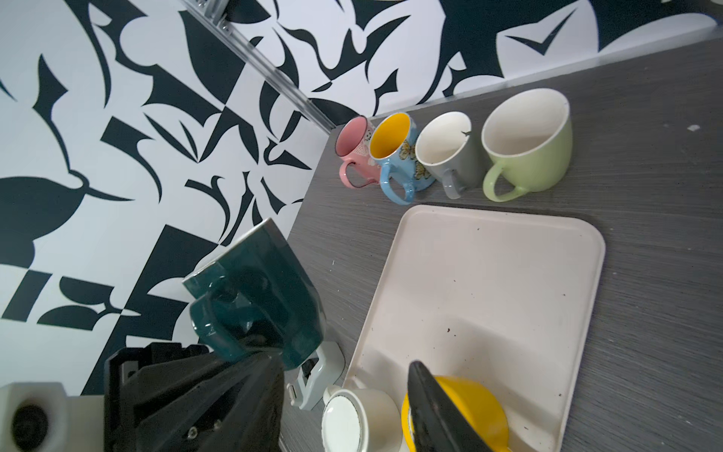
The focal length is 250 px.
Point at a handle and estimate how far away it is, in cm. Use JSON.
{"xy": [493, 174], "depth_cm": 29.6}
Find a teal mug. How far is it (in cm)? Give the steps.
Position in the image: (257, 311)
Edges: (220, 255), (295, 368)
Size in the image = √((295 − 220)² + (368 − 255)²) = 136 px
True size ≈ 10.1 cm
Depth = focal length × true size ÷ size in the image = 250 × 10.1 ÷ 136 = 18.6 cm
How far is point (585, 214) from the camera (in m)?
0.30
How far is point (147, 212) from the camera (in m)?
0.60
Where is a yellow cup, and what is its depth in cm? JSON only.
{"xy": [475, 402], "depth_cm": 24.9}
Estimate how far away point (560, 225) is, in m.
0.31
